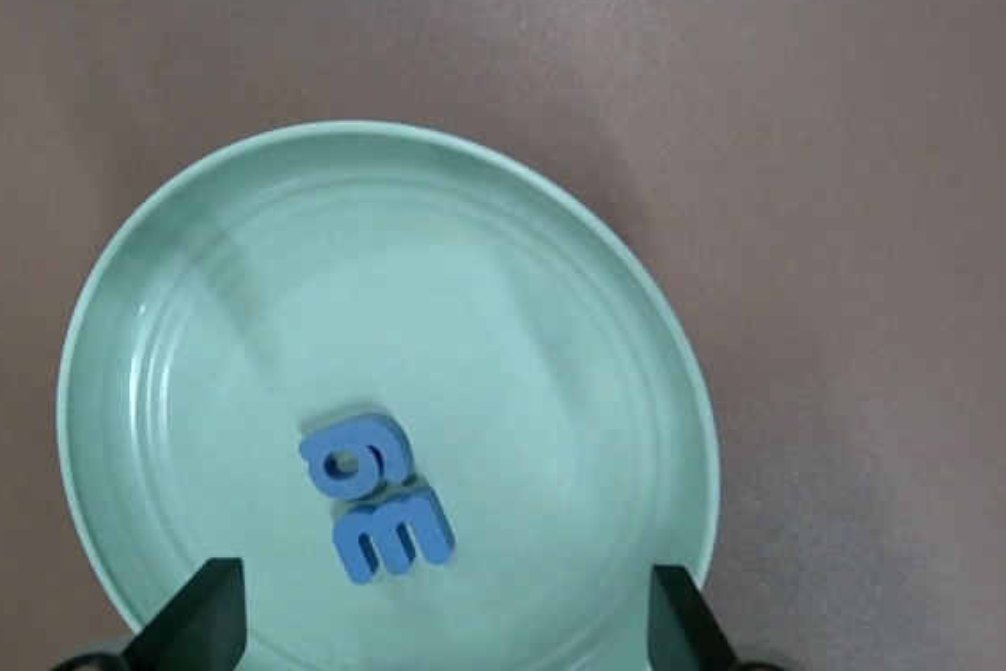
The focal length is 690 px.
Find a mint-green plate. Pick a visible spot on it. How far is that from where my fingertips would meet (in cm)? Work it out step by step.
Where the fingertips would meet: at (448, 597), depth ≈ 16.4 cm
Mint-green plate: at (327, 272), depth ≈ 21.2 cm
Ahead = object depth − fingertip depth = 21.2 − 16.4 = 4.8 cm
Right of the fingertips ≈ -4.0 cm
Down from the fingertips ≈ -8.2 cm
Distance = √(ahead² + right² + down²) = √(4.8² + (-4.0)² + (-8.2)²) = 10.3 cm
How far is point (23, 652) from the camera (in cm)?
27.2
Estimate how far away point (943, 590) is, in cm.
20.4
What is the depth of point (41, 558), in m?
0.261
